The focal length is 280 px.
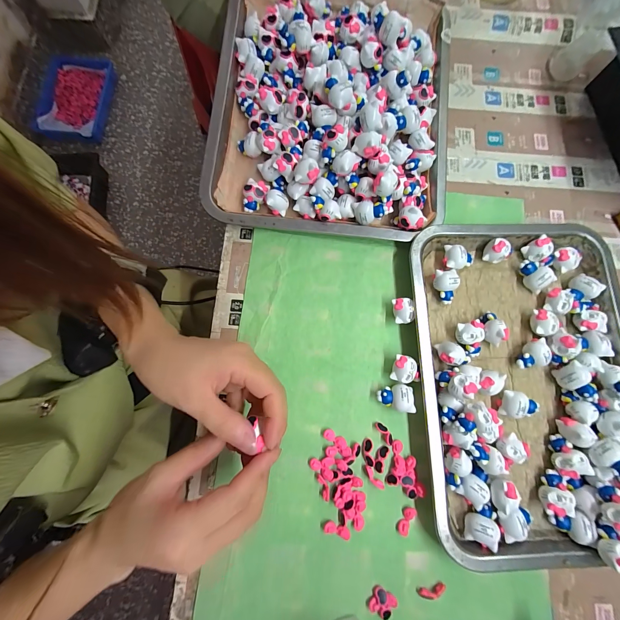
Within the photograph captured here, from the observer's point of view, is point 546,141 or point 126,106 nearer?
point 546,141

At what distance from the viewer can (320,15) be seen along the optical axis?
1.048 feet

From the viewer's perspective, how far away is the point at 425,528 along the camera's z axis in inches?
10.08

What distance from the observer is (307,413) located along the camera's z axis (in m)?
0.274

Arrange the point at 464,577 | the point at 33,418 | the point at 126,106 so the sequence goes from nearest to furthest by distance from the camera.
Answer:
1. the point at 33,418
2. the point at 464,577
3. the point at 126,106

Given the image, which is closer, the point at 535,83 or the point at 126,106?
the point at 535,83

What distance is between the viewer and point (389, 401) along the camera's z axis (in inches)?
10.45

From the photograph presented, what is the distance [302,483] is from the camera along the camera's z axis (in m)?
0.260

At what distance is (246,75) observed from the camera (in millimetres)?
319

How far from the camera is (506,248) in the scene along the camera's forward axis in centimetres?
28.9

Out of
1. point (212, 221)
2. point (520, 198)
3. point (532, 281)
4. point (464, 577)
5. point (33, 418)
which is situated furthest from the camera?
point (212, 221)

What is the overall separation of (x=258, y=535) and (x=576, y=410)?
312mm

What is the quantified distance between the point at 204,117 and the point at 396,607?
140.9cm

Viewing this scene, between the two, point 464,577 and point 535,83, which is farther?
point 535,83

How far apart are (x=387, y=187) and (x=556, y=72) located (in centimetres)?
31.5

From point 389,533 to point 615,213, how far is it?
42.4 centimetres

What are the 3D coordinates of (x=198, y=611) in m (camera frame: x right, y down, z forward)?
(-0.094, 0.253, 0.237)

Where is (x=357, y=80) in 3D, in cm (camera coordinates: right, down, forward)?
(5.4, -25.9, 31.9)

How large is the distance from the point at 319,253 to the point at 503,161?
25.0 centimetres

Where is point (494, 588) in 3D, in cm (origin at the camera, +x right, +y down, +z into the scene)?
(16.3, 24.5, 24.8)

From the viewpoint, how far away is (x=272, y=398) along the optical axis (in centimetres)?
19.1

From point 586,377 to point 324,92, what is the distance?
37.8cm

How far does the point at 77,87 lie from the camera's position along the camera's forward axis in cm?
129.2
